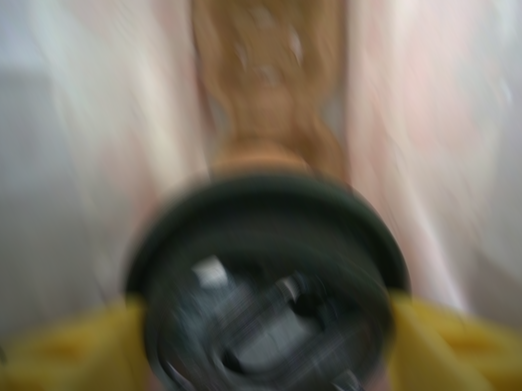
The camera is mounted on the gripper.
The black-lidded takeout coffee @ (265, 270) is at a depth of 0.08 m.
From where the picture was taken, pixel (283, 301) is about 0.08 m away.
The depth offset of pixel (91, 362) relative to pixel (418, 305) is -0.02 m.
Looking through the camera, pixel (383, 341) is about 0.08 m away.
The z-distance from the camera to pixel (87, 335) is 0.07 m.
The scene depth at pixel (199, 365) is 0.08 m.
